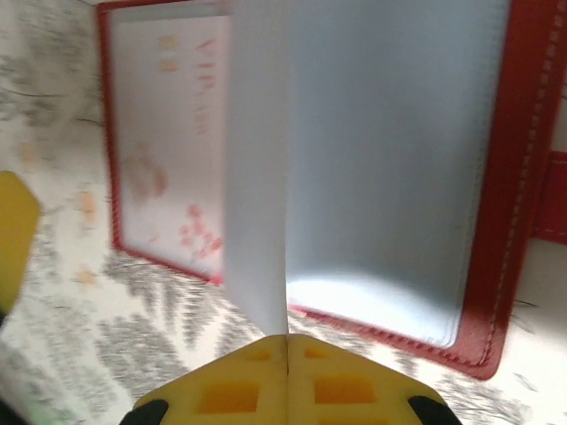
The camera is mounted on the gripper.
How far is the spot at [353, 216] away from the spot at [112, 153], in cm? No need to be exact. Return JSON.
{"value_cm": 12}
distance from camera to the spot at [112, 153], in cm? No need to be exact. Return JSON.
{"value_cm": 17}
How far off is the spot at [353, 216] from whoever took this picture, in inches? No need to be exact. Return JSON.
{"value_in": 5}
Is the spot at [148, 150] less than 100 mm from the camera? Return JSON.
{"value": false}
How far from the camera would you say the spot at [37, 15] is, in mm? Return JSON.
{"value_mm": 182}
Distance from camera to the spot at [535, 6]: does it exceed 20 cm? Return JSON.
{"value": false}
